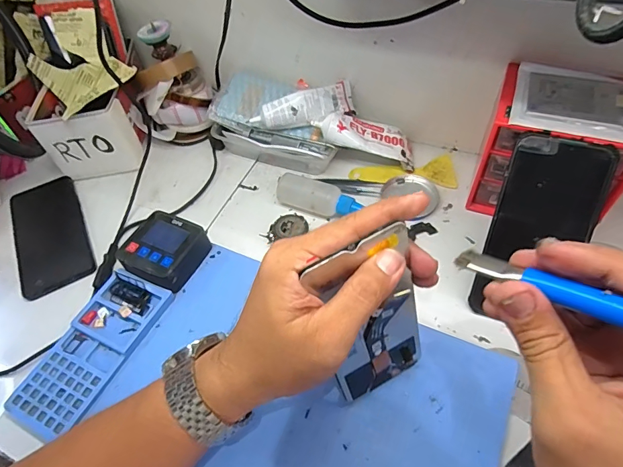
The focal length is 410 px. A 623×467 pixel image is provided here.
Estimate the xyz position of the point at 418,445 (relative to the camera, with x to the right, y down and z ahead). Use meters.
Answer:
(0.081, 0.161, 0.308)

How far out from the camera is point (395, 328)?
29.4 centimetres

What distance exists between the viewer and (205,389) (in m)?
0.24

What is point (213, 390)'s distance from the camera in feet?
0.79

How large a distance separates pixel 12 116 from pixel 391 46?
48.4cm

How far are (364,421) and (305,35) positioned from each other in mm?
428

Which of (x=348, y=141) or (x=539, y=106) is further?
(x=348, y=141)

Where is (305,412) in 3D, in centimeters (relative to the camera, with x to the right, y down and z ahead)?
(-0.5, 14.4, 32.9)

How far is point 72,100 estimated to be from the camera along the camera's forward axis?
1.726 ft

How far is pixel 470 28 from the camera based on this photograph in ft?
1.35

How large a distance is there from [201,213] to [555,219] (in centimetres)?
36.3

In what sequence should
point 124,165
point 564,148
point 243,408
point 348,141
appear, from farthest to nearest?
point 124,165 → point 348,141 → point 564,148 → point 243,408

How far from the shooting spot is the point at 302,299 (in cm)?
22.2

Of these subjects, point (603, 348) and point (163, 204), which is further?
point (163, 204)

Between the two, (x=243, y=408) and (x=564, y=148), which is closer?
(x=243, y=408)

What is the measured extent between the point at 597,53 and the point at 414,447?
15.32 inches

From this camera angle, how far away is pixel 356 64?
1.588 ft

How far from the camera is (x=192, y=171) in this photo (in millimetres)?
519

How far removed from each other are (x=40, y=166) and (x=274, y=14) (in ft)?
1.23

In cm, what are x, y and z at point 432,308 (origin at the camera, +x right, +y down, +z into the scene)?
(11.5, 7.1, 38.8)

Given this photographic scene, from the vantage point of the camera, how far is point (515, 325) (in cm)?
19.2

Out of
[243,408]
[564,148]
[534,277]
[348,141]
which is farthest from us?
[348,141]

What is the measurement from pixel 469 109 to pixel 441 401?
1.083 ft
